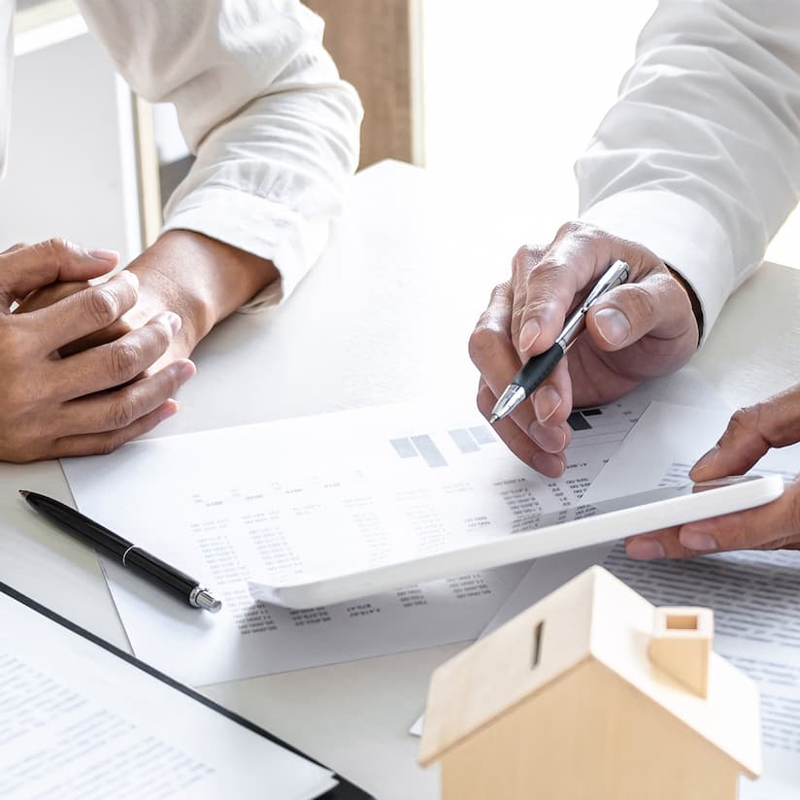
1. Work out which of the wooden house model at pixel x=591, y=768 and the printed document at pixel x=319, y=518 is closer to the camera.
wooden house model
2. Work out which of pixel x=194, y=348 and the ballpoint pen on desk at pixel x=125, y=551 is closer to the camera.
ballpoint pen on desk at pixel x=125, y=551
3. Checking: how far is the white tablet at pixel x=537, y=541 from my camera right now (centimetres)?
81.5
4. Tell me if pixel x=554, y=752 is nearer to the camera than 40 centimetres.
No
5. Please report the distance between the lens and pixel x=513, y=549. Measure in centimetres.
81.5
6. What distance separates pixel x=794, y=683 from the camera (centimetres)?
83.0
